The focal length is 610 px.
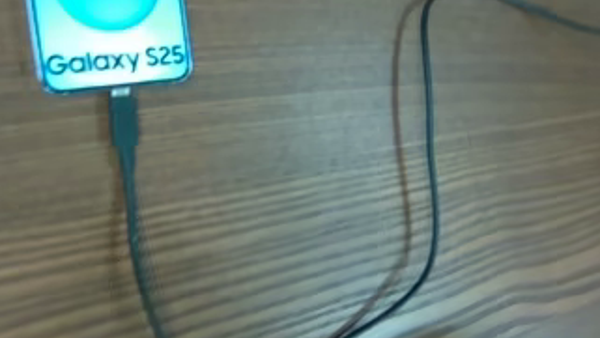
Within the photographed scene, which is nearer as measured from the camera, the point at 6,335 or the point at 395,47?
the point at 6,335

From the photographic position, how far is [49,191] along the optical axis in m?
0.261

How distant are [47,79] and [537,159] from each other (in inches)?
13.30

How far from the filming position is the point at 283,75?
324 millimetres

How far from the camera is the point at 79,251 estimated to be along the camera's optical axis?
269mm

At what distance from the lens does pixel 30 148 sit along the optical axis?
255 mm

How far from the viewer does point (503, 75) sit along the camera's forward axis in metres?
0.419

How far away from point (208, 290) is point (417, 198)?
14.7cm

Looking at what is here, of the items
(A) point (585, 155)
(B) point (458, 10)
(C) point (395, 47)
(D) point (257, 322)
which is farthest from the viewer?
(A) point (585, 155)

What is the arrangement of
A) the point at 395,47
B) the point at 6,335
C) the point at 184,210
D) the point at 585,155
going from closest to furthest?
the point at 6,335 < the point at 184,210 < the point at 395,47 < the point at 585,155

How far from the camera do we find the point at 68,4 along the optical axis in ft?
0.833

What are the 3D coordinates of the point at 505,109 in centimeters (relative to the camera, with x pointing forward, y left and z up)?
(42.2, -13.9, 4.1)

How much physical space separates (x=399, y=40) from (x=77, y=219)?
213 mm

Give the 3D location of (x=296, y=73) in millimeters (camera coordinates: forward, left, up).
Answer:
(328, 3, 52)

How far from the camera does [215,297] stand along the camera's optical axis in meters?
0.308

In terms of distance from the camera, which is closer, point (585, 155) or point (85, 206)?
point (85, 206)

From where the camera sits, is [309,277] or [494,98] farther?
[494,98]

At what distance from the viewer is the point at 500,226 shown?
42.5 centimetres

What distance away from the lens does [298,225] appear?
1.094ft

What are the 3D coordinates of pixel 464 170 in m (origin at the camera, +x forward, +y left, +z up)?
(0.403, -0.106, -0.001)

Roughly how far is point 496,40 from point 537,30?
4.4 cm

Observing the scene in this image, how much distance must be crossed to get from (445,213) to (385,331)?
0.275 feet

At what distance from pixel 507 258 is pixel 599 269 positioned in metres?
0.111
